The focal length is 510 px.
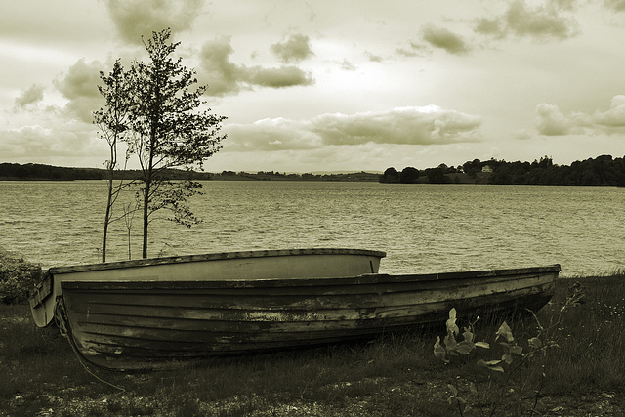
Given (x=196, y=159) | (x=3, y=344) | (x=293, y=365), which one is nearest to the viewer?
(x=293, y=365)

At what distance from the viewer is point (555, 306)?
10.6m

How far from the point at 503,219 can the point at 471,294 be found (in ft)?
167

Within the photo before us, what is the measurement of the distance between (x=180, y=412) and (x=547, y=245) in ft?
102

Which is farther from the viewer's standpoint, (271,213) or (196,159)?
(271,213)

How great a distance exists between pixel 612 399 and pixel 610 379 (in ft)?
1.34

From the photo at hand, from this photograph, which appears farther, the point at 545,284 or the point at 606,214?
the point at 606,214

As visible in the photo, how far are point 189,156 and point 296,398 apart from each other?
1024 cm

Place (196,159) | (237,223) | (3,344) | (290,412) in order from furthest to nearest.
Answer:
1. (237,223)
2. (196,159)
3. (3,344)
4. (290,412)

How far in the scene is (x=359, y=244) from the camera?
3272 cm

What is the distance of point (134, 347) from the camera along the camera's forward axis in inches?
259

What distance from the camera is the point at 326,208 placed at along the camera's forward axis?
75062 mm

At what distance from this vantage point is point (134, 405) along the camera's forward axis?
5719mm

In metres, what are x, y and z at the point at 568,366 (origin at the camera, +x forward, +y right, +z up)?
(6.36, 3.20, -1.98)

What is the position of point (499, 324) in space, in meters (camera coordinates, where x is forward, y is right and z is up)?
(8.08, 2.97, -1.84)

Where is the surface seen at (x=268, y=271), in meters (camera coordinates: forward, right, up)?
(9.13, -0.80, -1.12)

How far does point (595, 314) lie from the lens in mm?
9391

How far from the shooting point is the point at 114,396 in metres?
6.09

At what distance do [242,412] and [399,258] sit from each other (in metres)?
21.5

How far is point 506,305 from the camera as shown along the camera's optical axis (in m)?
8.27

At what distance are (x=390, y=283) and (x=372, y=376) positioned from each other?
1.27 metres

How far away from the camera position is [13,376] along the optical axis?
6.62 metres

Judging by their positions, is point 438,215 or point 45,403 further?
point 438,215
